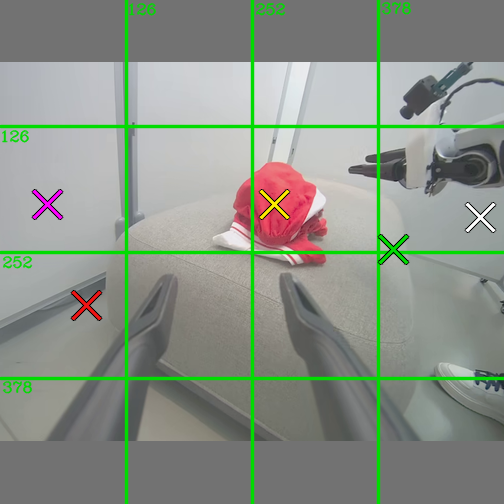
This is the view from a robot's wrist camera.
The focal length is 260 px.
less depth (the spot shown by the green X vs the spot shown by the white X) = the spot shown by the green X
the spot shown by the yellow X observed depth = 40.5 cm
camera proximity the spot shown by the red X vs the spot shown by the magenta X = the spot shown by the magenta X
